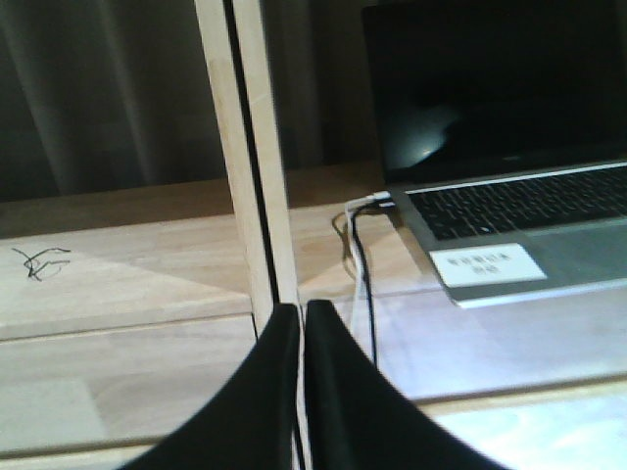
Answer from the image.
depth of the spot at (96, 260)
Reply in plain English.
Maybe 20.3 in.
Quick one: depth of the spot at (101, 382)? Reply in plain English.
It's roughly 18.1 in from the lens.
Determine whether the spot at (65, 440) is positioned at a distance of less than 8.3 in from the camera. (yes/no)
no
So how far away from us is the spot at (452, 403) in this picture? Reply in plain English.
19.9 in or so.
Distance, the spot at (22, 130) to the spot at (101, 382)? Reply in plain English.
Somewhere around 18.6 in.
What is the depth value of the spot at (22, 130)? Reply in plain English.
It's roughly 29.5 in from the lens.
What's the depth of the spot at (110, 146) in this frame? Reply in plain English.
Estimated at 29.8 in.
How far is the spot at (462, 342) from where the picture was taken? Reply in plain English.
Around 18.5 in.
